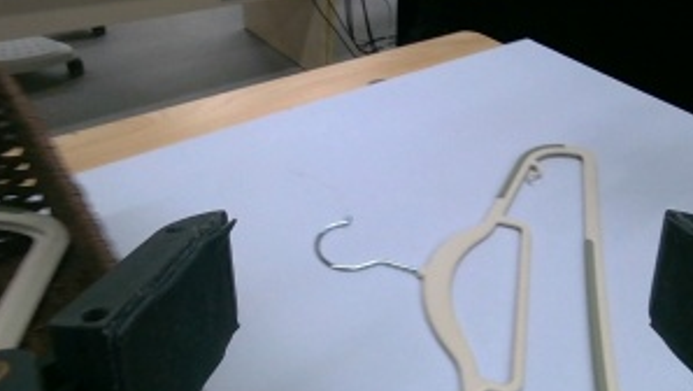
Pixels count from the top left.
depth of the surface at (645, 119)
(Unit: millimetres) 536 millimetres
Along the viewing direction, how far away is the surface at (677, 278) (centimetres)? 8.2 centimetres
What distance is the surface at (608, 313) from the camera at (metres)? 0.320 metres
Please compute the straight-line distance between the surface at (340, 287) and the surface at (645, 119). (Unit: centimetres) 41.8 centimetres
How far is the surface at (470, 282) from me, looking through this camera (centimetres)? 34.1 centimetres
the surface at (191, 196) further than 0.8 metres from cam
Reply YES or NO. NO
